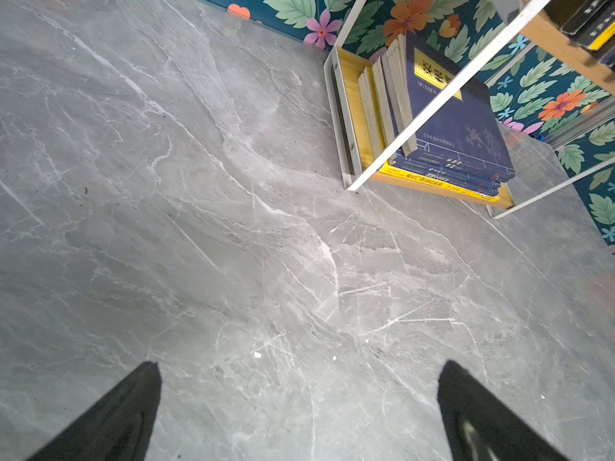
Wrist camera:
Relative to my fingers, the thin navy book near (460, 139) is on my right.
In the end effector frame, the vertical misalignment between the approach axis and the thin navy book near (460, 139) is 1.4 cm up.
